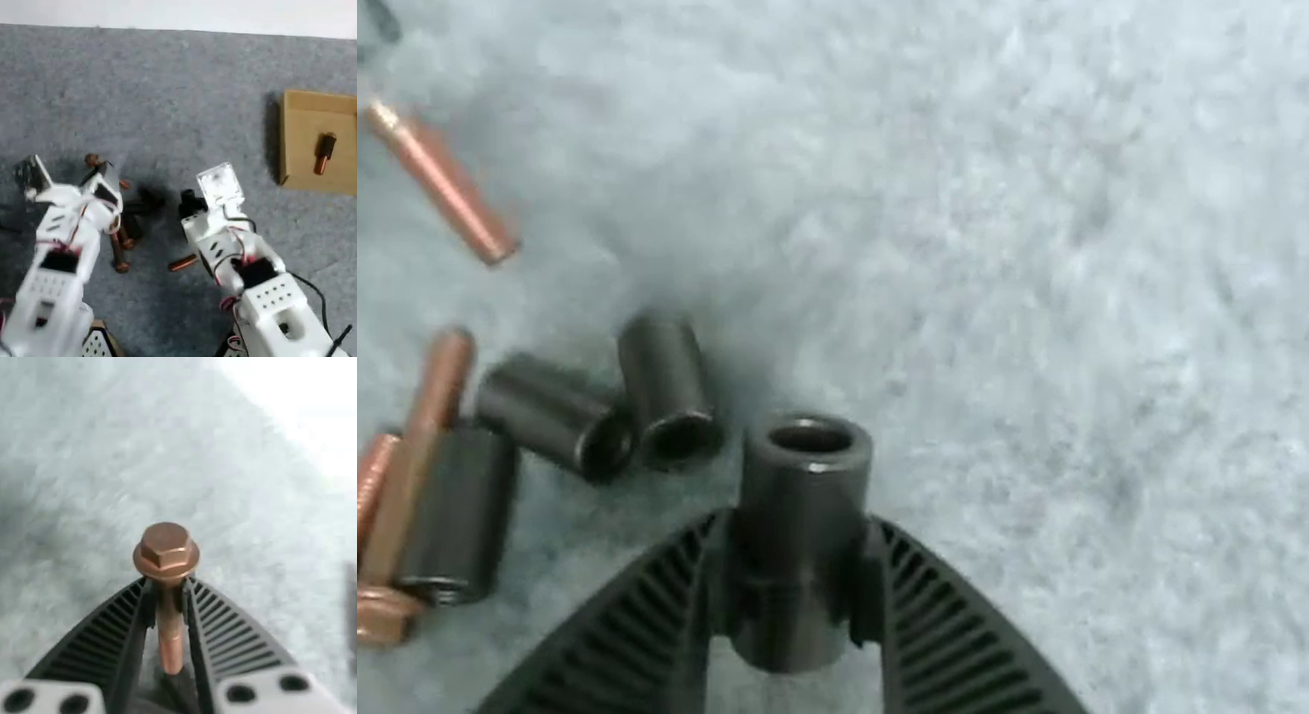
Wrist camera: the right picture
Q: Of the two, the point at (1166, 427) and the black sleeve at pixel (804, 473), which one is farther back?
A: The point at (1166, 427)
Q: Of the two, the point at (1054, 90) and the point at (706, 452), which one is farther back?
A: The point at (1054, 90)
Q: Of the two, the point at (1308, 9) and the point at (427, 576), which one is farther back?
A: The point at (1308, 9)
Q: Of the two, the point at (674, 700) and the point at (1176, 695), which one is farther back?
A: The point at (1176, 695)
